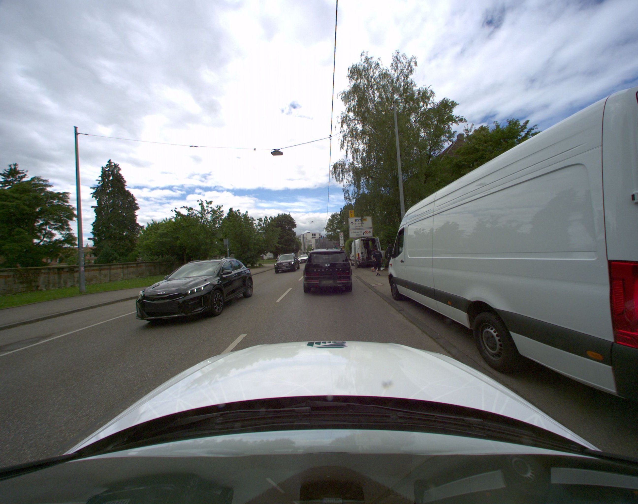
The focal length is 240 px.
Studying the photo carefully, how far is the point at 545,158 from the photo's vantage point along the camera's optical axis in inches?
85.6

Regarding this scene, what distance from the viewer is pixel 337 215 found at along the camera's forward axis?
6284 centimetres

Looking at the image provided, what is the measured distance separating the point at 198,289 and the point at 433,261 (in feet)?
18.1

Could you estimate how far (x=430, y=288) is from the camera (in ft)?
15.0

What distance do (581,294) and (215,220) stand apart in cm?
2272

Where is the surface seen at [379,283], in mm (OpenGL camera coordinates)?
(2564, -1478, -10981)

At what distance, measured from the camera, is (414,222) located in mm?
5393

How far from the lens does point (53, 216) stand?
35.2 meters

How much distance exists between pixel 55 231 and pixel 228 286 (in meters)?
54.8

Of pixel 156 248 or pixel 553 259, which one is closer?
pixel 553 259

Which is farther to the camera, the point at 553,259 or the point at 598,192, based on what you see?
the point at 553,259

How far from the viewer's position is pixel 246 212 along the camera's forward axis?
29703 millimetres

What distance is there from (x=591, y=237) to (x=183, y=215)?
849 inches

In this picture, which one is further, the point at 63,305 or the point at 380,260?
the point at 380,260

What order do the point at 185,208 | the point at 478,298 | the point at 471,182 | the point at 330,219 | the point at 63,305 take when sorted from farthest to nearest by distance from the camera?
the point at 330,219 > the point at 185,208 > the point at 63,305 > the point at 471,182 > the point at 478,298

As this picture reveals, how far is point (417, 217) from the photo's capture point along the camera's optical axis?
5205 mm

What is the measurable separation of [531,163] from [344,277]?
6578 millimetres

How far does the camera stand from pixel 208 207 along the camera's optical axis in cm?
1938

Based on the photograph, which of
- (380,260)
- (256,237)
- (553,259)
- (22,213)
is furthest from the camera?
(22,213)

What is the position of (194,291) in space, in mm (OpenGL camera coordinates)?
(-3242, -1004, -6005)

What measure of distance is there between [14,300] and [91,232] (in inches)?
1571

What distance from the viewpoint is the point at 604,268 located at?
1.74 m

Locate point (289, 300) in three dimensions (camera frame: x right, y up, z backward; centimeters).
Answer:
(-110, -160, -775)
